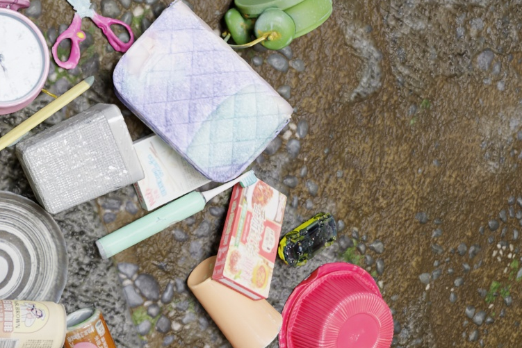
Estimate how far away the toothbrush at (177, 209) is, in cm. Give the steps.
Edges: (98, 250), (253, 171)
True size across the line of sight ≈ 21.9 cm
Size in the image = sqrt((253 - 98)^2 + (250 - 171)^2) = 174 px
Focal length ≈ 640 px
Distance from the camera = focal length * true size / size in the image = 640 * 21.9 / 174 = 80.6 cm
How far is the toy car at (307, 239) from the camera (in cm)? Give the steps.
Edges: (280, 259), (334, 219)
True size across the line of sight ≈ 9.4 cm
Size in the image = sqrt((334 - 280)^2 + (259 - 219)^2) = 67 px
Distance from the camera = focal length * true size / size in the image = 640 * 9.4 / 67 = 89.8 cm
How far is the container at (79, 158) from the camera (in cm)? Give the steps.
Edges: (28, 181), (131, 137)
True size across the line of sight ≈ 12.6 cm
Size in the image = sqrt((131 - 28)^2 + (181 - 137)^2) = 112 px
Distance from the camera = focal length * true size / size in the image = 640 * 12.6 / 112 = 72.0 cm
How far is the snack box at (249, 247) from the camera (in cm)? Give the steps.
Edges: (263, 181), (238, 292)
True size across the line of sight ≈ 14.7 cm
Size in the image = sqrt((263 - 238)^2 + (292 - 181)^2) = 114 px
Distance from the camera = focal length * true size / size in the image = 640 * 14.7 / 114 = 82.5 cm
